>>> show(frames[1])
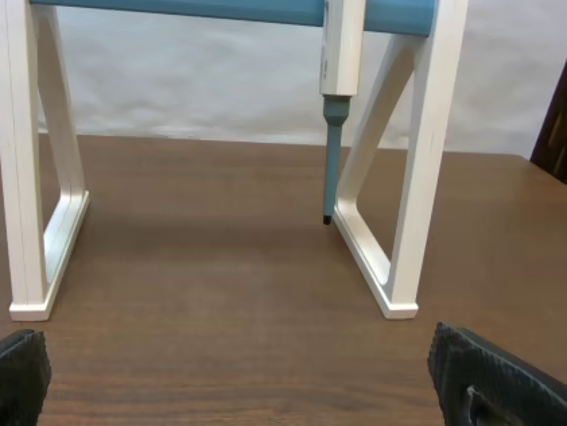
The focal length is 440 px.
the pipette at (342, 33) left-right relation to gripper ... Right
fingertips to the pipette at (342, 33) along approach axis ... 20.6 cm
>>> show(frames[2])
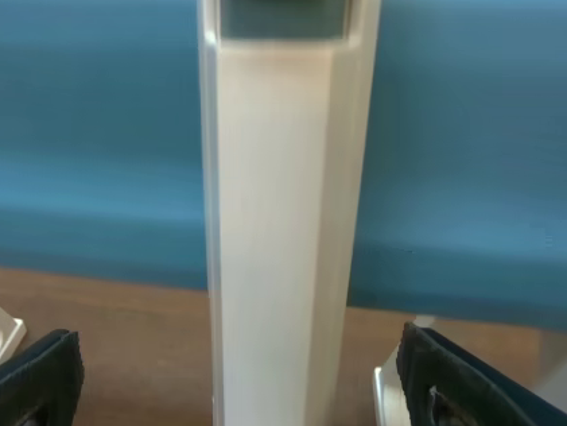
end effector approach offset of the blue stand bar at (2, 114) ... 2.7 cm
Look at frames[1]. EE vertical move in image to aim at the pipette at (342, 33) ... Up
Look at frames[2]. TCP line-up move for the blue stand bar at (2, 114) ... Left 5.8 cm / up 4.2 cm
